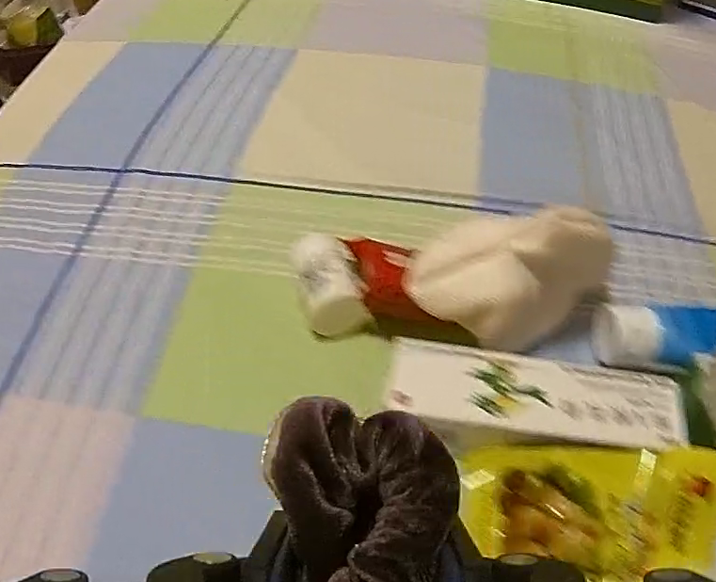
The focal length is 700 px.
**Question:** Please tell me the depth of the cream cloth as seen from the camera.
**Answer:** 11.5 inches

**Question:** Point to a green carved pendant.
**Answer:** I don't see the green carved pendant anywhere in the frame.

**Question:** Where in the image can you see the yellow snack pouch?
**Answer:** <596, 506>

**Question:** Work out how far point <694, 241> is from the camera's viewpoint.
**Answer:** 15.6 inches

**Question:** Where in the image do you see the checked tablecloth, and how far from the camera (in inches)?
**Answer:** <219, 157>, 16.9 inches

